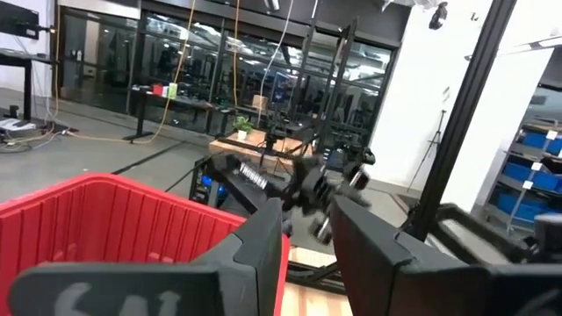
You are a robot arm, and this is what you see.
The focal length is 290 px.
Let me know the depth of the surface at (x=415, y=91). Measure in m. About 4.631 metres.
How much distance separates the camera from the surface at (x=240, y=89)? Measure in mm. Maybe 4952 millimetres.
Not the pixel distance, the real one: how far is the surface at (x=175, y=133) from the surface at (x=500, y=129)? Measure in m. My estimate is 5.384 metres.
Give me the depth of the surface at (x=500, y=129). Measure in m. Somewhere near 4.302 metres.
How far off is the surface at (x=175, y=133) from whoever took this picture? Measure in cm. Approximately 521.9 centimetres.
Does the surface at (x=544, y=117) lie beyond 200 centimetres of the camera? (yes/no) yes
